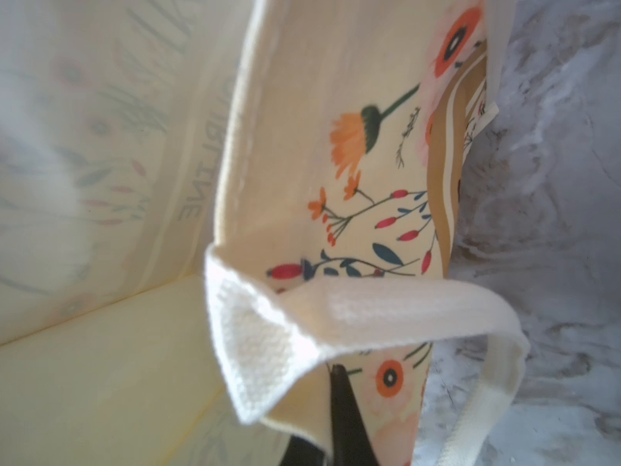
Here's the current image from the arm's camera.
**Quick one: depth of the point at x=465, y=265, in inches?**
9.3 inches

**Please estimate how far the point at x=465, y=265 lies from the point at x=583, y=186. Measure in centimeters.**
10.5 centimeters

